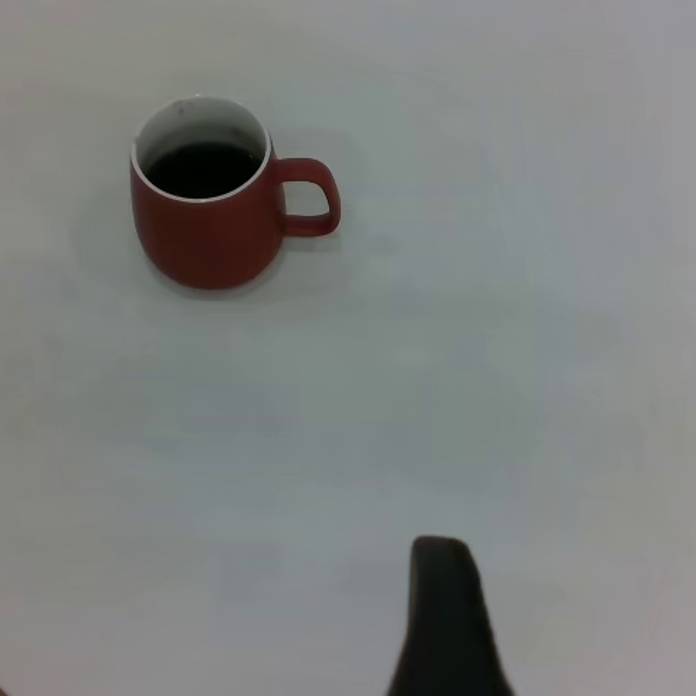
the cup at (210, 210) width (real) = 9.9 cm
